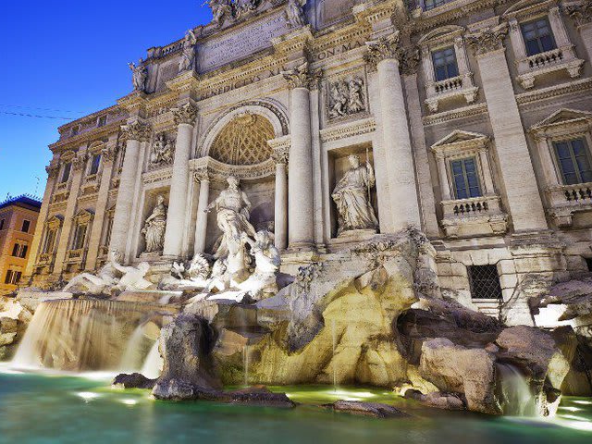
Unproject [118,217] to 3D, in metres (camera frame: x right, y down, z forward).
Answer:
(-8.88, -0.21, 17.49)

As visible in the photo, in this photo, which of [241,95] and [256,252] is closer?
[256,252]

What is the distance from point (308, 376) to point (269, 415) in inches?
90.9

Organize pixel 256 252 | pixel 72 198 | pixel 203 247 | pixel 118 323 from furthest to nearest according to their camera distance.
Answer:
pixel 72 198 > pixel 203 247 > pixel 256 252 > pixel 118 323

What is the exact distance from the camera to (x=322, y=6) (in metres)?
15.9

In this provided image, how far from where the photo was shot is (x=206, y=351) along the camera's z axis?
6.10 m

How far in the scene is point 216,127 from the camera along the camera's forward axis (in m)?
16.8

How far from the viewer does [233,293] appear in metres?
9.61

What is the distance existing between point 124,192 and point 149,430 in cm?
1640

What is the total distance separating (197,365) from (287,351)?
155 cm

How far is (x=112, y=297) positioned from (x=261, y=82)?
11.1 metres

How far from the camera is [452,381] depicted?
5.06 m

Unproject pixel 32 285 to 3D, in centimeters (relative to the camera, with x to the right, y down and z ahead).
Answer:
(-1497, 361, 2005)

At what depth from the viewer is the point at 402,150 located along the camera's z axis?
11850mm

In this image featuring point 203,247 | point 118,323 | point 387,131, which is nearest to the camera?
point 118,323

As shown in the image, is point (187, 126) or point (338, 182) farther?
point (187, 126)

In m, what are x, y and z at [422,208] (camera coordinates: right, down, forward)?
(4.44, -0.47, 11.74)

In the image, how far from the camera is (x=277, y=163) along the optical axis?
14414 mm

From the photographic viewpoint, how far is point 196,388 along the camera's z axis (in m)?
5.17

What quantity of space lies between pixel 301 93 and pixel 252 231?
20.3 feet

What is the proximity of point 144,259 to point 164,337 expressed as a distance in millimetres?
11521

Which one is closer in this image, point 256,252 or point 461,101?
point 256,252

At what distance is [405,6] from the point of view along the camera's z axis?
13.9 metres
